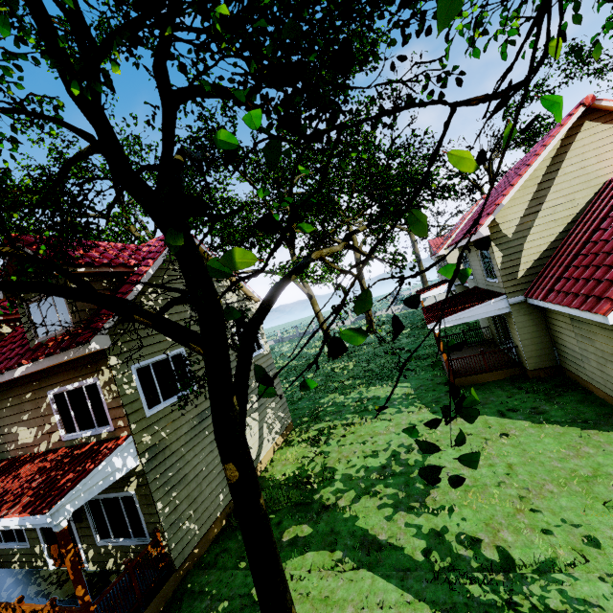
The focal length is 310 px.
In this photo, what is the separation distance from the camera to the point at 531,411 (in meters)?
10.2

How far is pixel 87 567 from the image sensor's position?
28.0 ft

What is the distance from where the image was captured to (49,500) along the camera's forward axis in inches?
232

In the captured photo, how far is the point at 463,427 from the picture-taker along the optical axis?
10.5 meters

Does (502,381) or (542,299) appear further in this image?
(502,381)

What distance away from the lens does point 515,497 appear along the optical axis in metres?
7.05

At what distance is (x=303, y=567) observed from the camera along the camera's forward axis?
6.95 metres

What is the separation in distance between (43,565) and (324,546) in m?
8.77

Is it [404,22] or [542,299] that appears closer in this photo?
[404,22]

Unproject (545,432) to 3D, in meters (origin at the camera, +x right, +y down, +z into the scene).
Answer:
(6.98, 3.68, 8.95)

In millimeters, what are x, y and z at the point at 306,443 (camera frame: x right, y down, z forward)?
(20, 5781, 12891)

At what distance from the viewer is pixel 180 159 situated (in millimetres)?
5395

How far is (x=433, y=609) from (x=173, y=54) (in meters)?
9.42

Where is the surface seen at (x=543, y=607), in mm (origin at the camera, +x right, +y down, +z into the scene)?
(3731, 4741, 4824)

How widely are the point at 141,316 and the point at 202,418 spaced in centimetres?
650

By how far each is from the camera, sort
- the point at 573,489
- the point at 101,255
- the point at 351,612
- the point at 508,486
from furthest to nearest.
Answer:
1. the point at 101,255
2. the point at 508,486
3. the point at 573,489
4. the point at 351,612

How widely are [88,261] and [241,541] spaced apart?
27.9 feet

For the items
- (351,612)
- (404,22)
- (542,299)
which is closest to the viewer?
(404,22)

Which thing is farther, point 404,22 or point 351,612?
point 351,612

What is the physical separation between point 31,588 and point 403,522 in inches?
409

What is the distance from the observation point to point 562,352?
11555mm

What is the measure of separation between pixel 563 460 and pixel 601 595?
11.7ft

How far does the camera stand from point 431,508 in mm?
7457
